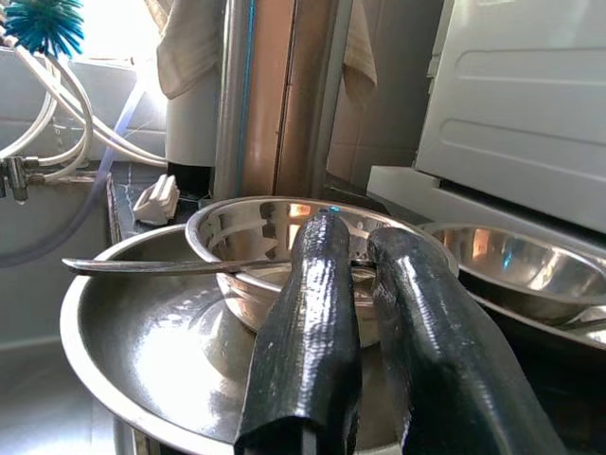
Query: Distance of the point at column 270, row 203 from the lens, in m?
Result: about 0.261 m
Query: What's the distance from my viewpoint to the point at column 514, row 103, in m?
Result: about 0.429 m
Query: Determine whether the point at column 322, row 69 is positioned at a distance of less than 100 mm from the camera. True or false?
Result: false
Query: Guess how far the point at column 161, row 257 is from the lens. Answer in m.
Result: about 0.224 m
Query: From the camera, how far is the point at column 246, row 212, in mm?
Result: about 244 mm
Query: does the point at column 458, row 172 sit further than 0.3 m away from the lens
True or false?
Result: true
